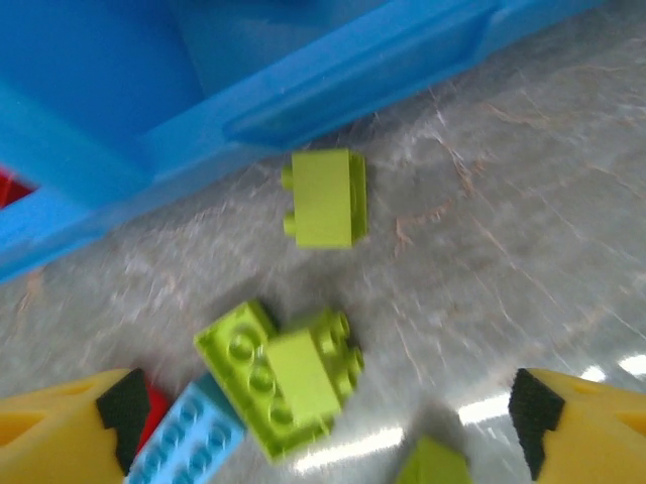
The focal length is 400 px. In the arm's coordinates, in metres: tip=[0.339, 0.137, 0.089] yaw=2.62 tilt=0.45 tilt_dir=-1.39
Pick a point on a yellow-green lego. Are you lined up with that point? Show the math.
Yellow-green lego: at (326, 180)
Where the gripper would land: (380, 306)
Offset right in the picture ~ -0.012 m
Offset up in the picture ~ 0.049 m
Picture right, in the arm's axes = (cos(yaw), sin(yaw)) = (cos(2.62), sin(2.62)) = (-0.867, 0.498)
Picture up, in the arm's axes = (-sin(yaw), cos(yaw)) = (-0.498, -0.867)
Move = offset right * picture right + offset up * picture up = -0.012 * (-0.867, 0.498) + 0.049 * (-0.498, -0.867) = (-0.014, -0.048) m
Goal = tip + move = (0.339, 0.137) + (-0.014, -0.048) = (0.325, 0.089) m
Distance to move = sqrt((-0.014)**2 + (-0.048)**2) = 0.050 m
Lined up (within 0.02 m)? 0.050 >= 0.02, so no
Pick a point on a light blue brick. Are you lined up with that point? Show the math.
Light blue brick: at (200, 431)
Where the gripper would land: (380, 306)
Offset right in the picture ~ -0.072 m
Offset up in the picture ~ -0.055 m
Picture right, in the arm's axes = (cos(yaw), sin(yaw)) = (cos(2.62), sin(2.62)) = (-0.867, 0.498)
Picture up, in the arm's axes = (-sin(yaw), cos(yaw)) = (-0.498, -0.867)
Move = offset right * picture right + offset up * picture up = -0.072 * (-0.867, 0.498) + (-0.055) * (-0.498, -0.867) = (0.090, 0.012) m
Goal = tip + move = (0.339, 0.137) + (0.090, 0.012) = (0.429, 0.149) m
Distance to move = sqrt(0.090**2 + 0.012**2) = 0.091 m
Lined up (within 0.02 m)? 0.091 >= 0.02, so no
